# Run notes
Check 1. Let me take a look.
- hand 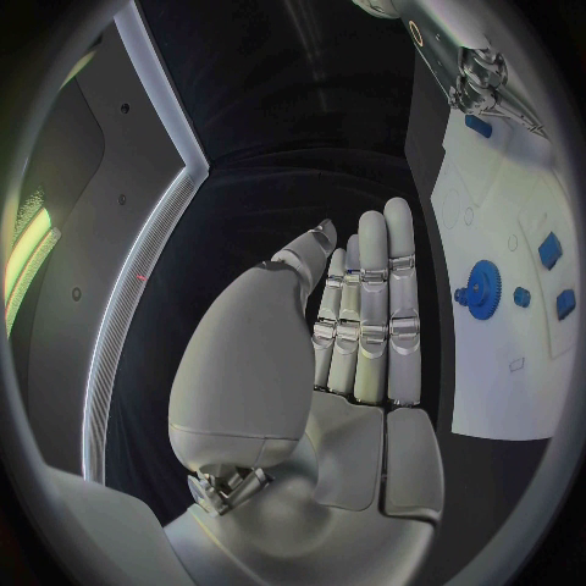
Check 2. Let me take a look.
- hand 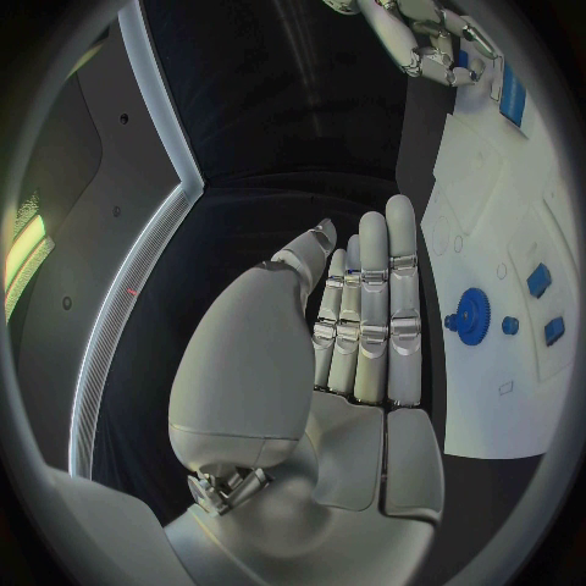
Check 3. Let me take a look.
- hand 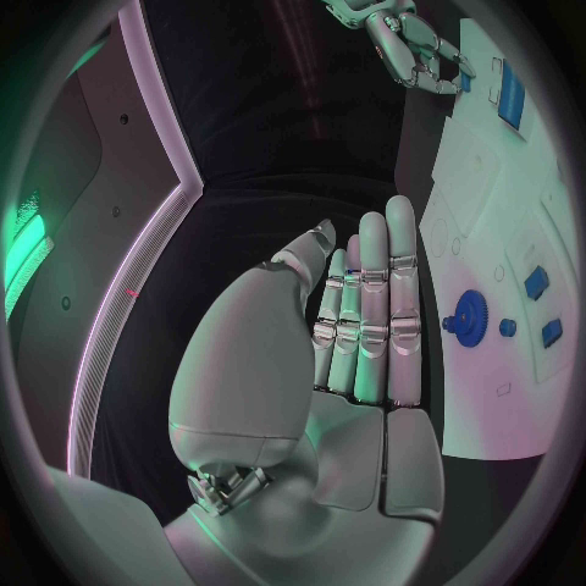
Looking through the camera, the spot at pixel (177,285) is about 835 mm away.
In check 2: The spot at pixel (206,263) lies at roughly 825 mm from the camera.
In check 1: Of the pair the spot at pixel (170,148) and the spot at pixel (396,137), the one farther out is the spot at pixel (170,148).
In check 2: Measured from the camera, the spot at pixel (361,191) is 743 mm away.
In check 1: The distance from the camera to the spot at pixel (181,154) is 992 mm.
